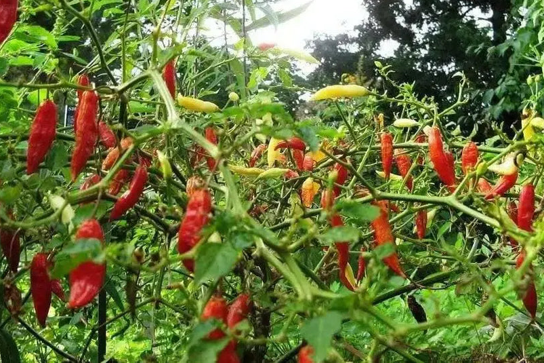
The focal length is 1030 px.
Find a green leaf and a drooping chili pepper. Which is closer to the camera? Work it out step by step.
Green leaf: at (214, 261), depth ~ 60.2 cm
Drooping chili pepper: at (85, 132), depth ~ 81.6 cm
Depths: 60.2 < 81.6
Closer: green leaf
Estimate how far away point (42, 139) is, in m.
0.816
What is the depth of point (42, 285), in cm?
82.3
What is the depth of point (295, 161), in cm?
104.6
